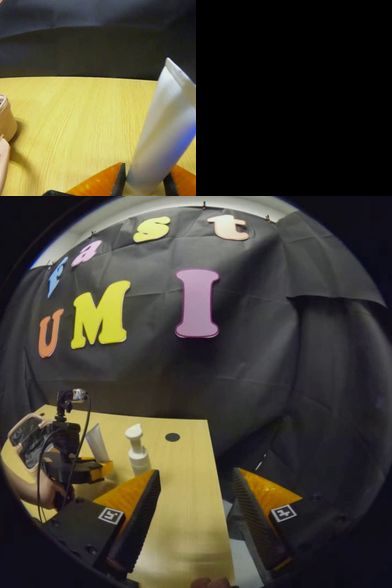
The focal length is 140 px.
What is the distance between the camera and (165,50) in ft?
1.13

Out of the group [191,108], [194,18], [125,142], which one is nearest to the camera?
[191,108]

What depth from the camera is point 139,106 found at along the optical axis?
11.37 inches

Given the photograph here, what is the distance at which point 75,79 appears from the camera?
1.362 ft

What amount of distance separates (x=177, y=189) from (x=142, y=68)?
1.233ft

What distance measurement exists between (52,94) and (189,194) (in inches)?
13.79

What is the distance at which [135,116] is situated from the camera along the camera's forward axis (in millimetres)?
261

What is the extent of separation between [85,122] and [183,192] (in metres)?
0.21

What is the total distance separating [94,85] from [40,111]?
0.17 metres

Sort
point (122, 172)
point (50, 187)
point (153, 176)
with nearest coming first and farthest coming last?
point (153, 176), point (122, 172), point (50, 187)

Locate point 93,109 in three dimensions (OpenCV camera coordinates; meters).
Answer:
(-0.009, 0.026, 0.288)

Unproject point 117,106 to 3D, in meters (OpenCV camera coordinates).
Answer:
(0.041, 0.020, 0.294)

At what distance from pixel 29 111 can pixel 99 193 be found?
0.870 ft

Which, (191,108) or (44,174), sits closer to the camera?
(191,108)

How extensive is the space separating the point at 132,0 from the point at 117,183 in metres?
0.41

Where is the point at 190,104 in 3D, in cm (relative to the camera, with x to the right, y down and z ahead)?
(4.1, 0.3, 5.2)

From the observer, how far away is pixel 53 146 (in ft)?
0.68

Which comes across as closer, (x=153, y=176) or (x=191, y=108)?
(x=191, y=108)

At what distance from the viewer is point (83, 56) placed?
38.9cm

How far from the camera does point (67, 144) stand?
21.0cm

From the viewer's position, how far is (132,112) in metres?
0.27

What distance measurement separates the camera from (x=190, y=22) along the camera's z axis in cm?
27.5

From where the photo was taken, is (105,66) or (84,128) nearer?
(84,128)
